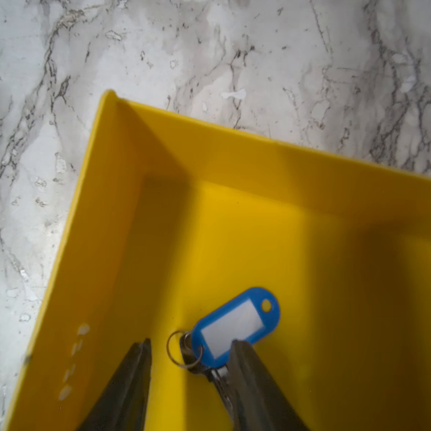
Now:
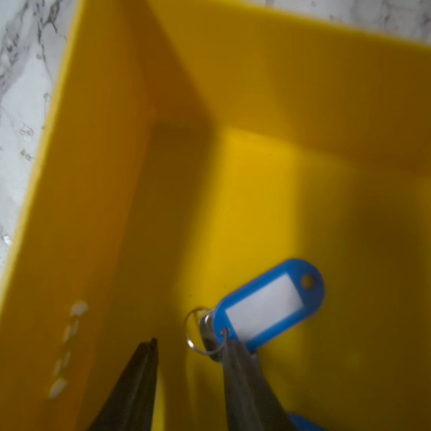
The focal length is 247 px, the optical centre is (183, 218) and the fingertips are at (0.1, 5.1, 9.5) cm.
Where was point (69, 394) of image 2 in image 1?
[72, 399]
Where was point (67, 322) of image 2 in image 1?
[74, 340]
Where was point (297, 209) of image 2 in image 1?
[259, 243]
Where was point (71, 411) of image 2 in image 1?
[73, 411]
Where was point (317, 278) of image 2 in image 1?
[274, 303]
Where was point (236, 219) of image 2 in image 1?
[210, 253]
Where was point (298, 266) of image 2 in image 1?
[258, 293]
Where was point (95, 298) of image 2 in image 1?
[95, 321]
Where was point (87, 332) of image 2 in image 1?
[88, 350]
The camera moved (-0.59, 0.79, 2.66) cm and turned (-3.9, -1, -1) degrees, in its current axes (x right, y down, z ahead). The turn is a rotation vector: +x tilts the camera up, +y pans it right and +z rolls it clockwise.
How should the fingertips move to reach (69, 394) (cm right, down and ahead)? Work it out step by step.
Match in image 1: (72, 399)
Lens distortion: small, but non-square pixels can throw off triangulation
Depth ≈ 9.0 cm
Right of the camera ≈ -4.2 cm
Down from the camera ≈ 6.0 cm
From the fingertips = (right, down, depth) - fingertips = (-4.2, 6.0, 9.0) - (0.1, 5.1, 9.5) = (-4.3, 0.9, -0.5) cm
Between the fingers? maybe
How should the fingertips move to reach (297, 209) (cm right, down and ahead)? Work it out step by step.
Match in image 1: (259, 243)
Lens distortion: small
Corrected for the turn = (259, 243) rotated by (3.9, 1, 1) degrees = (263, 228)
Disparity in x = 263 - 297 = -34 px
Pixels from centre = 263 - 183 = 80 px
Depth = (focal length · move right - pixels from centre · move ahead) / disparity = (247 · (-0.59) - 80 · 2.66) / (-34) = (-145.73 - 212.8) / (-34) = -358.53 / (-34) = 10.5 cm
Right of the camera = (x - centre x) · depth / focal length = (297 - 183) · 10.5 / 247 = 4.8 cm
Down from the camera = (y - centre y) · depth / focal length = (209 - 218) · 10.5 / 247 = -0.4 cm
From the fingertips = (right, down, depth) - fingertips = (4.8, -0.4, 10.5) - (0.1, 5.1, 9.5) = (4.7, -5.5, 1.0) cm
Between the fingers? no
